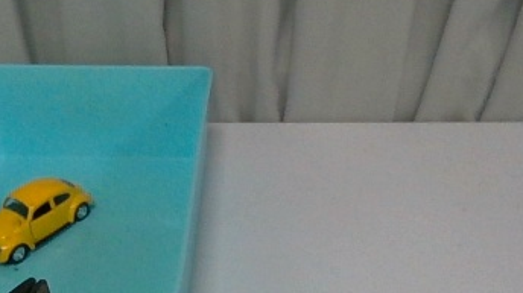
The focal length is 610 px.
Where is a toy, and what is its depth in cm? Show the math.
Location: (43, 207)
Opposite edges: (12, 192), (44, 238)
Apparent span = √((44 - 12)² + (238 - 192)²) = 56 px
Real span ≈ 4.4 cm
Distance = focal length · real span / apparent span = 610 · 4.4 / 56 = 47.9 cm
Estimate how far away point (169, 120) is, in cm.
59.5
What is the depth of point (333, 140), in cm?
67.6
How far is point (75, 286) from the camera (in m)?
0.456
